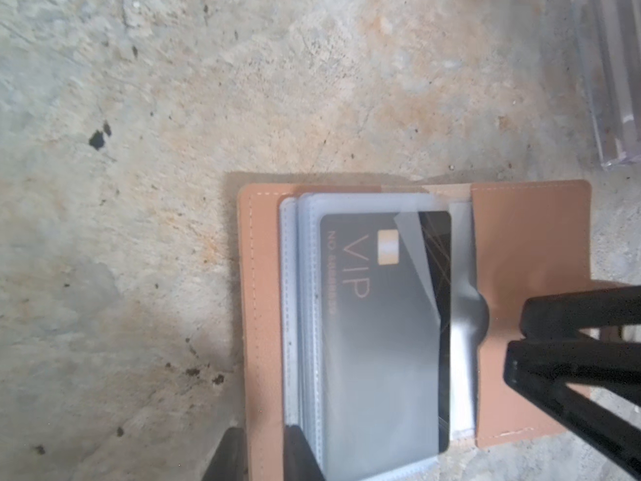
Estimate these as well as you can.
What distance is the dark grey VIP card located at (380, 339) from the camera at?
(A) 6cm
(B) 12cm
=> B
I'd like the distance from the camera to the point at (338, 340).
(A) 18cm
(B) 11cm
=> B
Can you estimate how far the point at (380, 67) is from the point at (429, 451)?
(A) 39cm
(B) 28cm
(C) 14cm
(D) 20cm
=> C
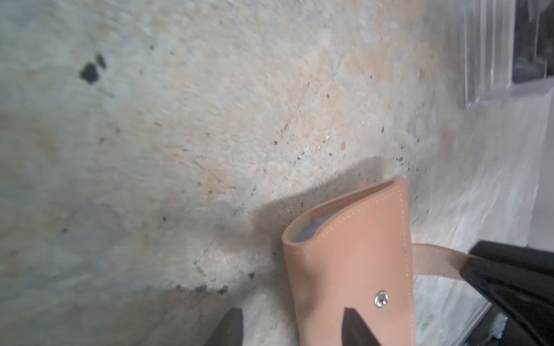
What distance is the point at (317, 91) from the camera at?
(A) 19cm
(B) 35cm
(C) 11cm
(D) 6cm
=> C
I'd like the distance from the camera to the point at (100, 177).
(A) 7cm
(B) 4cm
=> A
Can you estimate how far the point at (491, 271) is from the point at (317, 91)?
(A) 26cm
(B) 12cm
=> B
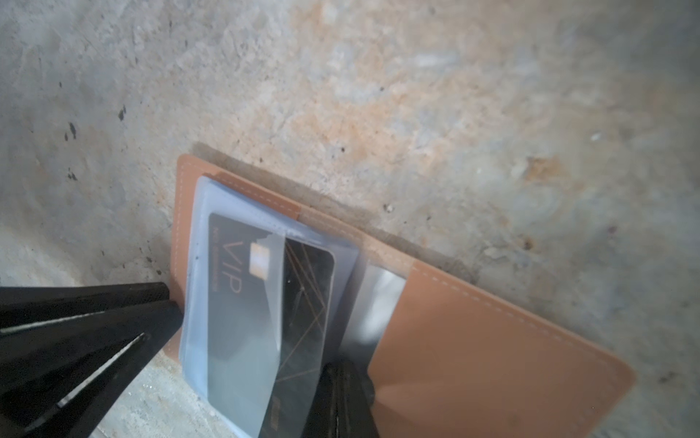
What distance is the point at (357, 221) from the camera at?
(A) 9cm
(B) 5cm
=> A
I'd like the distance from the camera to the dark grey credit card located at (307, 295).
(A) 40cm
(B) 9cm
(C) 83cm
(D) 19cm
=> B
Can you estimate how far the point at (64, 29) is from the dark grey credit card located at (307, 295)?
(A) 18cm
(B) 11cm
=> A
